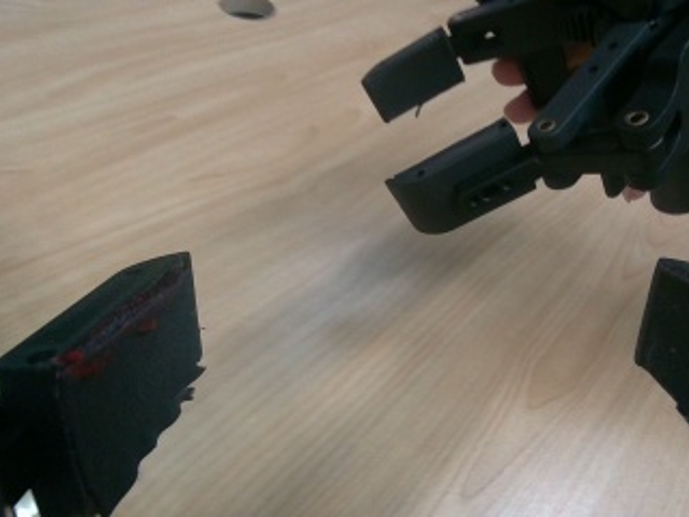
1. Which lies at a shorter distance from the camera: the spot at pixel (306, 128) or the spot at pixel (212, 194)?
spot at pixel (212, 194)
2. Distance from camera: which is greater, the spot at pixel (367, 337) or the spot at pixel (91, 93)?
spot at pixel (91, 93)
3. Find the distance between the spot at pixel (113, 227) and the camera. (in m)
0.259
4. Could you figure out which of the spot at pixel (272, 455) and the spot at pixel (214, 276) is farther away?
spot at pixel (214, 276)
